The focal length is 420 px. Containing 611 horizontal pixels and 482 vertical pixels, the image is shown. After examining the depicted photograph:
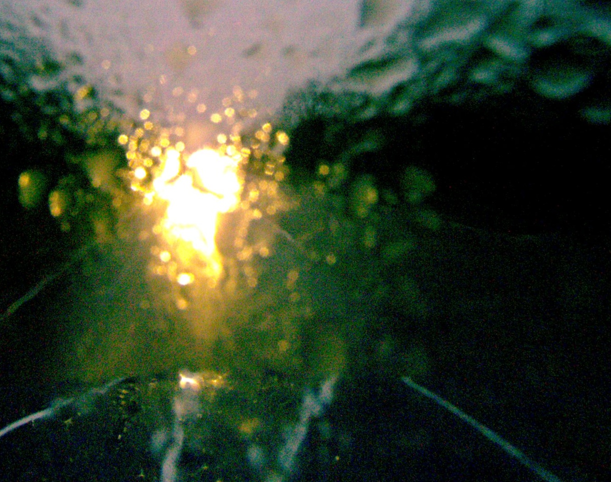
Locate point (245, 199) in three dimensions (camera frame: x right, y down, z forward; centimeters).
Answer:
(-256, -173, 1795)

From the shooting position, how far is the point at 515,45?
16.4 meters

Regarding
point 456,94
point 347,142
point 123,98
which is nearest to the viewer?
point 456,94

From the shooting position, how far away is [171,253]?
745 centimetres

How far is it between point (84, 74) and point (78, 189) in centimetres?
2086

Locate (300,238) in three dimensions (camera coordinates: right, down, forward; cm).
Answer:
(-15, -5, 912)

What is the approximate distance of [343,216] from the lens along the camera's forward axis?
12.5 metres

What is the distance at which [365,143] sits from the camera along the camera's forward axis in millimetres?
27045

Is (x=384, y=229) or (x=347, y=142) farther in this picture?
(x=347, y=142)

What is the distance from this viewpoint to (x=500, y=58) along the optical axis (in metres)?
16.3

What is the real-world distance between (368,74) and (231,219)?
1437 centimetres

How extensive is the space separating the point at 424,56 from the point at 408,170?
599 cm

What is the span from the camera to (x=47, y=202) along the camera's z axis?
17538 millimetres

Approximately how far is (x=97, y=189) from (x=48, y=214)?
1563 cm

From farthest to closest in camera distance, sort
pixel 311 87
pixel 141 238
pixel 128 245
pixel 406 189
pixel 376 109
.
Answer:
pixel 311 87, pixel 376 109, pixel 406 189, pixel 141 238, pixel 128 245

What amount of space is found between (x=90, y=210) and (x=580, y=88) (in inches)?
680

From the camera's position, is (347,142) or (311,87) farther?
(311,87)

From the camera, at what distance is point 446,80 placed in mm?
21399

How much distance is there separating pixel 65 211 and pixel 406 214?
11669 mm

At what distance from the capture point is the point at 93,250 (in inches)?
302

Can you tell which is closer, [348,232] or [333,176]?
[348,232]

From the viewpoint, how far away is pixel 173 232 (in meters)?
9.56

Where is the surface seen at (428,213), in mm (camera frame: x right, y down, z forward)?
(3332, -841, 13196)
